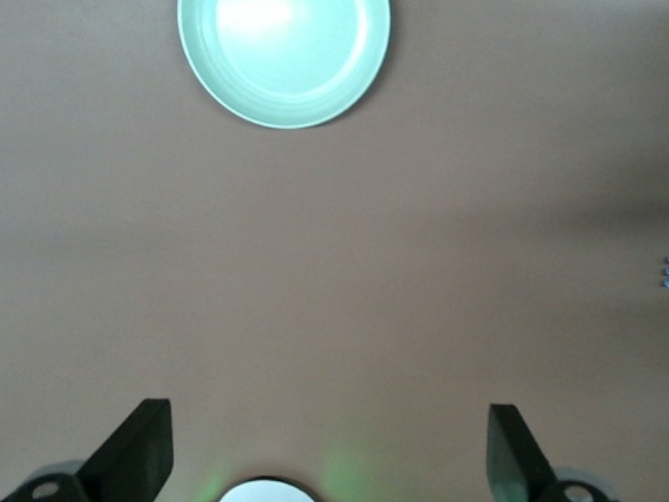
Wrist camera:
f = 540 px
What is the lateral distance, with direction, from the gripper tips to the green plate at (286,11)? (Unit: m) Left 0.066 meters.
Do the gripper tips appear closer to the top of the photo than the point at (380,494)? Yes.
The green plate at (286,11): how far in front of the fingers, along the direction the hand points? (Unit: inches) 14.8 inches.
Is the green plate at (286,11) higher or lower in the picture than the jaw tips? Higher.
